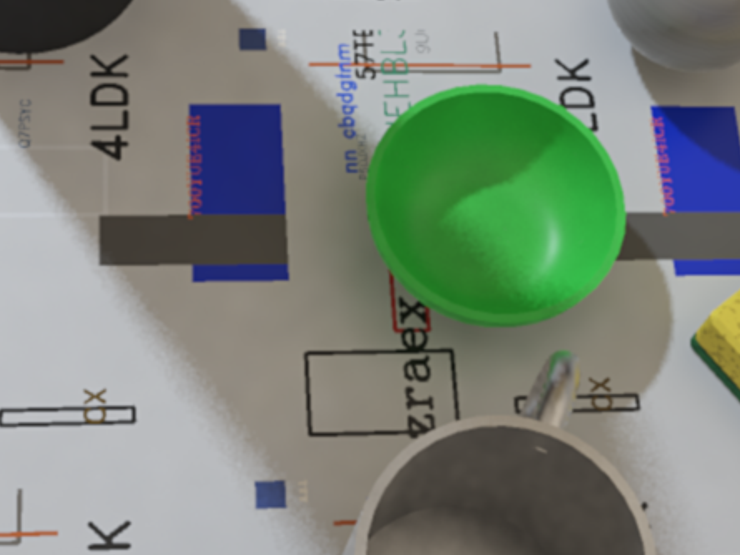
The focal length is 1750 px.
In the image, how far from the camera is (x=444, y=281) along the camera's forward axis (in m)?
0.584

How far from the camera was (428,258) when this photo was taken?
0.587 meters

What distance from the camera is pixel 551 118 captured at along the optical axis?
1.927 feet

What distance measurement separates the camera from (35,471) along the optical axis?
21.53 inches

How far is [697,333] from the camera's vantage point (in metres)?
0.581

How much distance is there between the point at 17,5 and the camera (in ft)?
1.881

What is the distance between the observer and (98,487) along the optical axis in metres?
0.547

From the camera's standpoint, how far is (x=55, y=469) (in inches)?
21.57

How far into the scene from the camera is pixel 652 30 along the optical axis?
59.3 cm
